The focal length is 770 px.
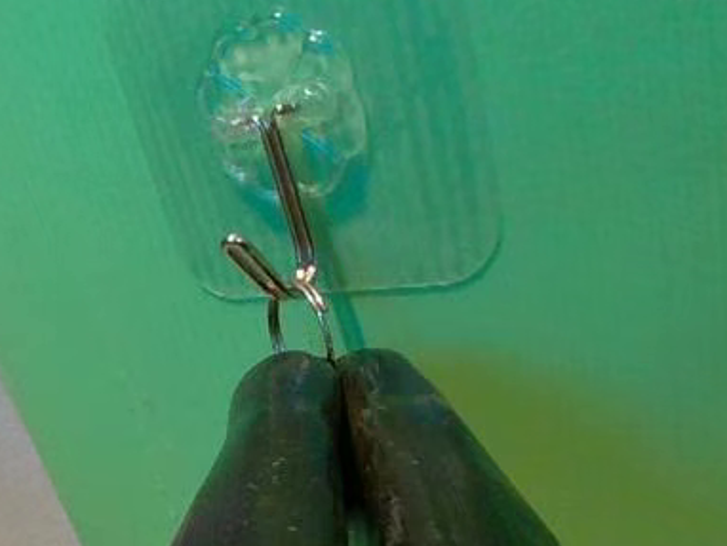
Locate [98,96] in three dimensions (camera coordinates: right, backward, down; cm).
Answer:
(-4.3, -12.2, -2.9)

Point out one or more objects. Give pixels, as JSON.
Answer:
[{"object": "small metal key ring", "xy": [301, 311]}]

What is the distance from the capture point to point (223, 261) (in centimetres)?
12.2

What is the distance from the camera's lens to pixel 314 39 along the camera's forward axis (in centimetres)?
10.2

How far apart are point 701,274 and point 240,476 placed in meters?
0.06

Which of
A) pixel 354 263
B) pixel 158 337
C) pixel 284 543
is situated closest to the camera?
pixel 284 543

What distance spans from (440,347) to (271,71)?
0.04 meters

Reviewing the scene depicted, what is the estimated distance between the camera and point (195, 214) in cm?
12.1

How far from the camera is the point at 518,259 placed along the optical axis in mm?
100

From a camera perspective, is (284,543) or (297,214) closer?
(284,543)

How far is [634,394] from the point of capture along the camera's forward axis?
0.10 m

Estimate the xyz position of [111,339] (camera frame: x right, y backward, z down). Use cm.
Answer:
(-4.9, -14.4, 1.3)

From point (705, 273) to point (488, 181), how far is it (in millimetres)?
27

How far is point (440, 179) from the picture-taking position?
0.10 meters

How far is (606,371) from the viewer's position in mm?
101

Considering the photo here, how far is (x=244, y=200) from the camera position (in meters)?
0.12

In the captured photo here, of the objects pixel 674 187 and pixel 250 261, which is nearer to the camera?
pixel 674 187
